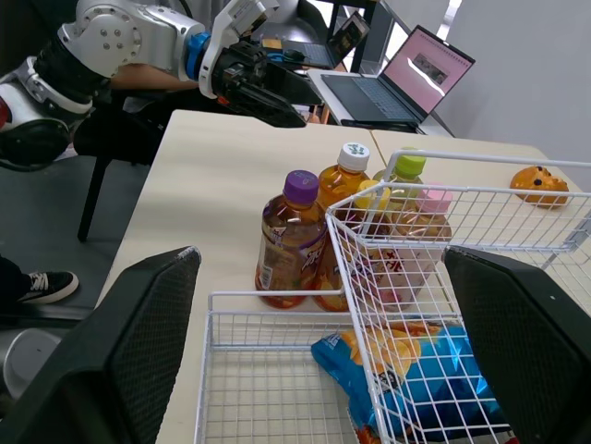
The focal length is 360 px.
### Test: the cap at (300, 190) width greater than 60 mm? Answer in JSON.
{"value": false}

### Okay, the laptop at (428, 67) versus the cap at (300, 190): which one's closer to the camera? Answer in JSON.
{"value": "cap"}

